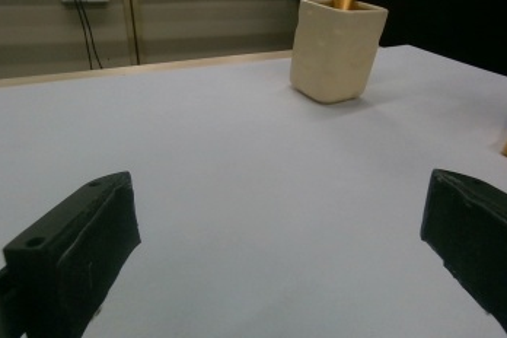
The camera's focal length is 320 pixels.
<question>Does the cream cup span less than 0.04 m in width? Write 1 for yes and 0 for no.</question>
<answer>0</answer>
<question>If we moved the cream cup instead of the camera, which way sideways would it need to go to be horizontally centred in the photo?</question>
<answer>left</answer>
